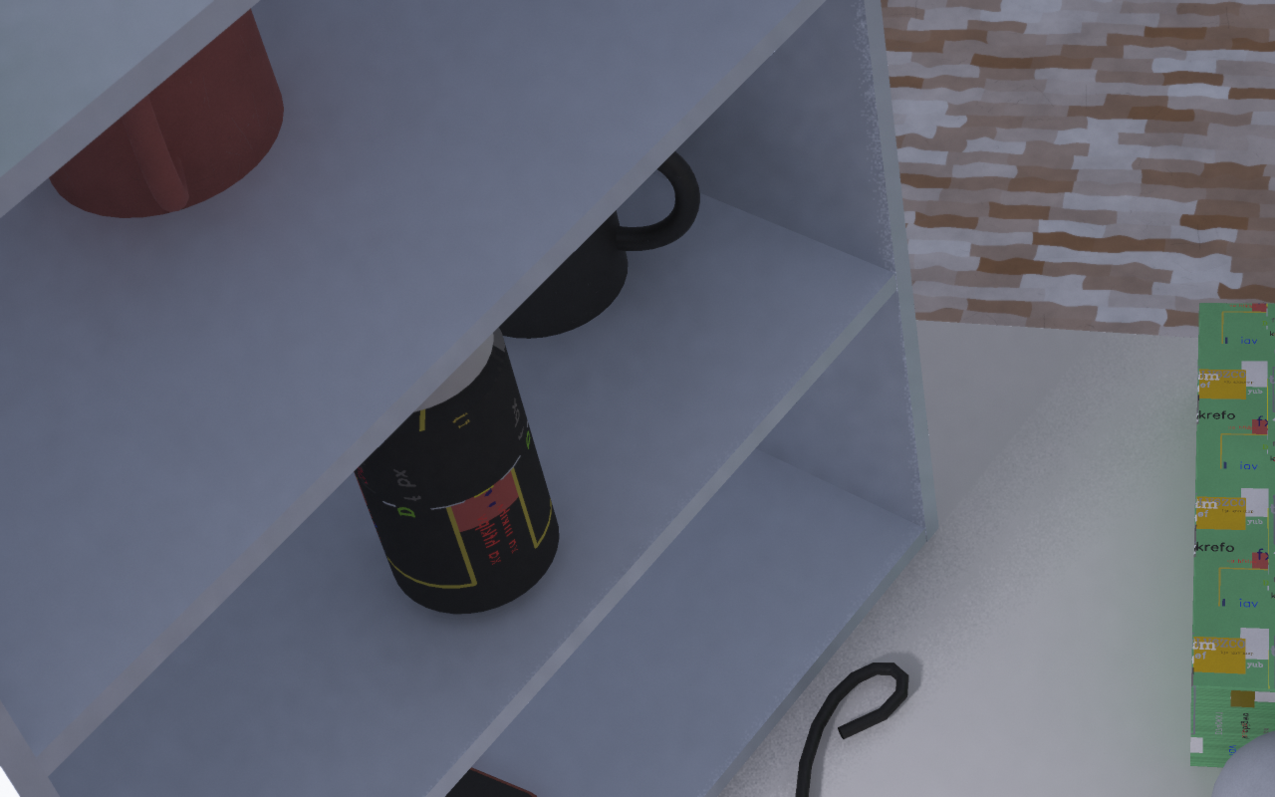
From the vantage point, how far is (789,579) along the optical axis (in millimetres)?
1073

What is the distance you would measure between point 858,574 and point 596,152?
34.0 centimetres

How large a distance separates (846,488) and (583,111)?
13.57 inches

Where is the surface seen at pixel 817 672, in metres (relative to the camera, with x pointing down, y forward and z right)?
(0.120, 1.046, 0.079)

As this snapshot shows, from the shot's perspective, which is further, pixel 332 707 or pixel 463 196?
pixel 332 707

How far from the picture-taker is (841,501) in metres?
1.098

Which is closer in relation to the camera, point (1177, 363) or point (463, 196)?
point (463, 196)

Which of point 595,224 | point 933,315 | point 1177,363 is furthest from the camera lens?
point 933,315

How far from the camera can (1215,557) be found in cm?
98.4

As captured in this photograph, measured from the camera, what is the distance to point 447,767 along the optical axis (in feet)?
2.737

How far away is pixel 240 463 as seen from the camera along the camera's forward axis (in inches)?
28.40

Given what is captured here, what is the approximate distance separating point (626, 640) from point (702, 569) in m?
0.050

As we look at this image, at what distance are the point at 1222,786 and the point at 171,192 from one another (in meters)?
0.460

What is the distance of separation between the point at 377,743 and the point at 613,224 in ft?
0.782

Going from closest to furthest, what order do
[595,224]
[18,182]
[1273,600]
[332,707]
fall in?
[18,182], [595,224], [332,707], [1273,600]

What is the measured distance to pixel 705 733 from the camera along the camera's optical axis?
3.359ft

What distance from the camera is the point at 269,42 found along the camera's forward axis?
85.9 cm

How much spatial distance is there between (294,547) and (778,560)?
0.843 feet

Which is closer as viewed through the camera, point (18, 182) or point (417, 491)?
point (18, 182)

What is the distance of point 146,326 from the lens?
76.9cm

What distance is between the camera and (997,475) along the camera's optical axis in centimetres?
110.6

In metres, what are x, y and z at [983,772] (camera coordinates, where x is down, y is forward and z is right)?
(0.156, 1.000, 0.145)

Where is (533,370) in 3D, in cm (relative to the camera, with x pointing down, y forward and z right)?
(-1.1, 95.7, -4.2)
